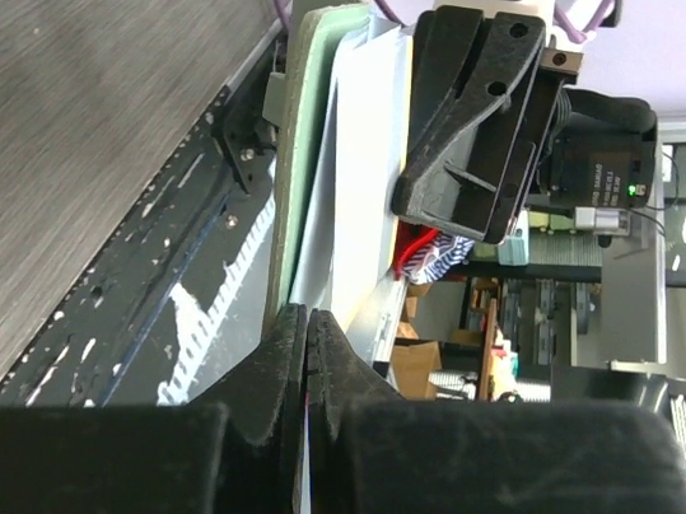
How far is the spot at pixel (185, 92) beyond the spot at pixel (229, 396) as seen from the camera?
28.4 centimetres
